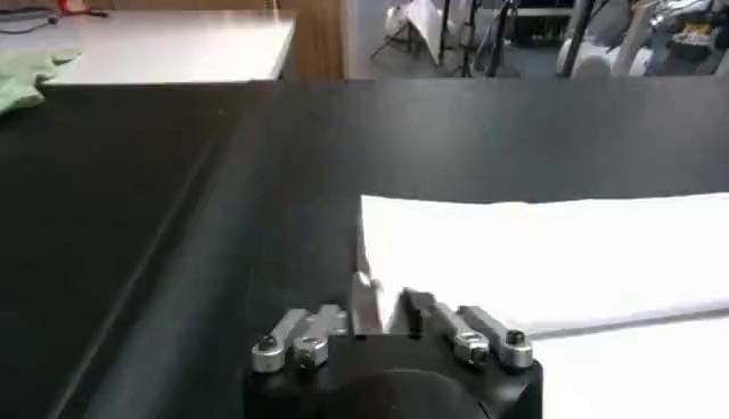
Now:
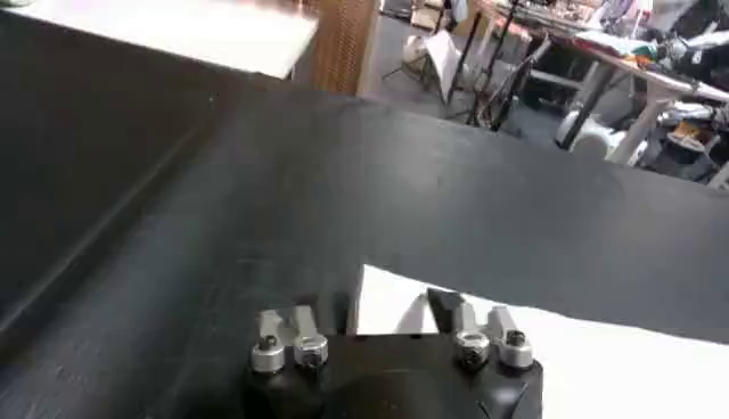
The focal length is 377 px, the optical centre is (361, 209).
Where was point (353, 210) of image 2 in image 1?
[354, 168]
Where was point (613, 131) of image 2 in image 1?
[610, 48]
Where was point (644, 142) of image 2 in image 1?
[644, 51]
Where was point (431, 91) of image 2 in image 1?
[421, 58]
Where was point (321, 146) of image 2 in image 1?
[319, 126]
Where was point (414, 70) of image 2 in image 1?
[400, 41]
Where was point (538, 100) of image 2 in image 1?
[531, 38]
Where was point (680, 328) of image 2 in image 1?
[638, 196]
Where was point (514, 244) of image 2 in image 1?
[492, 164]
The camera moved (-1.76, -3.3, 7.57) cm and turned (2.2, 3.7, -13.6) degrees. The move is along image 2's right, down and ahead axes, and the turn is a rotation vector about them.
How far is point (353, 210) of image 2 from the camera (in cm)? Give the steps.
Match in image 1: (354, 168)
Lens distortion: small
Without the rotation = (354, 168) rotated by (-2.2, -3.7, 13.6) degrees = (338, 179)
Disparity in y = 179 - 210 = -31 px
Pixels from centre = 179 - 209 = -30 px
Depth = (focal length · move down - pixels from centre · move ahead) / disparity = (377 · (-3.3) - (-30) · 7.57) / (-31) = (-1244.1 - (-227.1)) / (-31) = -1017 / (-31) = 32.8 cm
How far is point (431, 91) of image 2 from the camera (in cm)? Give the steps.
Match in image 1: (421, 58)
Lens distortion: small
Without the rotation = (421, 58) rotated by (-2.2, -3.7, 13.6) degrees = (427, 91)
Disparity in x = 427 - 431 = -4 px, too small to triangulate
Depth ≈ 346.6 cm
